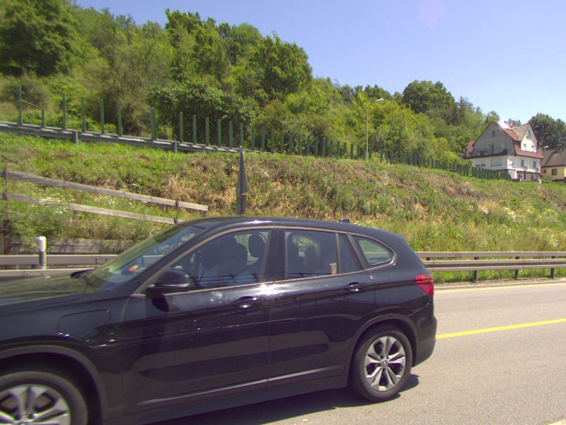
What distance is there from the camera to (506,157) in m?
75.2

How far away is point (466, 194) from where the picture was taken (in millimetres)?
27538

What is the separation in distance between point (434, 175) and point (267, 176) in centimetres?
1397

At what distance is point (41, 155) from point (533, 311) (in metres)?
14.9

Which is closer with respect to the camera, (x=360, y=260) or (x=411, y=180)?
(x=360, y=260)

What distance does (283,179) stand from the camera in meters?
19.0

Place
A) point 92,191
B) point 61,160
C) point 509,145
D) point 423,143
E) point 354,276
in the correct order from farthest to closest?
point 509,145 > point 423,143 > point 61,160 > point 92,191 > point 354,276

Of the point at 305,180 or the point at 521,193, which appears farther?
the point at 521,193

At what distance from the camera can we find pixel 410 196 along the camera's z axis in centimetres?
2295

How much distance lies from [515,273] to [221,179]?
11.1 m

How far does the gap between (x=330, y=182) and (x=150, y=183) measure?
308 inches

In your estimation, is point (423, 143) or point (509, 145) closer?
point (423, 143)

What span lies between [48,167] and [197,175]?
4.81 m

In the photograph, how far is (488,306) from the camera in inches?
322

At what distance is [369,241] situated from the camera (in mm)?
4158

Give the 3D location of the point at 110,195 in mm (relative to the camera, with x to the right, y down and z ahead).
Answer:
(-5010, -457, 13605)

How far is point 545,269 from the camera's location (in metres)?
15.3

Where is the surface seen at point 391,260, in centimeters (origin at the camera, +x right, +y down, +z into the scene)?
(121, 51, 481)

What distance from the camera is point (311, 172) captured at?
20168 millimetres

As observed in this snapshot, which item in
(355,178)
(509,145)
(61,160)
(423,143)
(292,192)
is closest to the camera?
(61,160)

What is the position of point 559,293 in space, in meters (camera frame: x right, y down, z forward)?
(6.92, 1.93, 10.37)

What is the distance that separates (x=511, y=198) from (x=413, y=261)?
31391 millimetres

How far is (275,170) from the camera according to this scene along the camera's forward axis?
19.4 m
